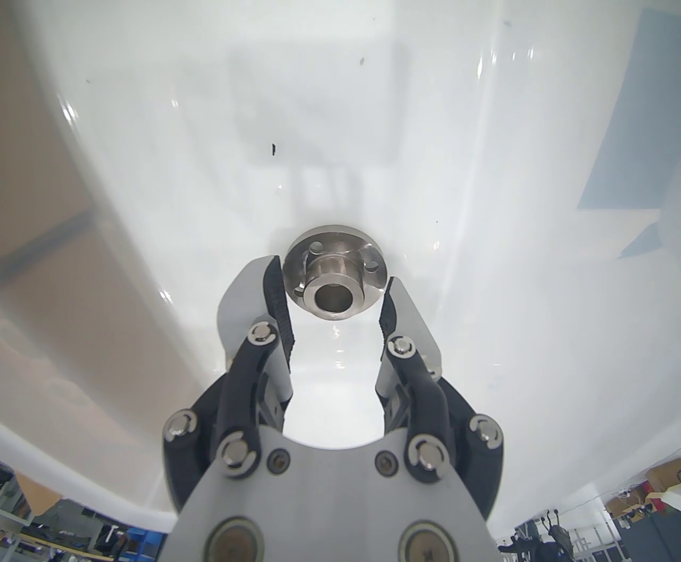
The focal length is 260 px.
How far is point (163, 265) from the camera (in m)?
0.14
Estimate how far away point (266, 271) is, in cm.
10.5
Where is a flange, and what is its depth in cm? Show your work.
Position in the image: (334, 268)
Edges: (318, 227), (350, 317)
Apparent span = √((350 − 318)² + (317 − 227)²) = 96 px
True span ≈ 4.8 cm
Depth = focal length × true span / apparent span = 260 × 4.8 / 96 = 13.0 cm
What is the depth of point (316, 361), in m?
0.19
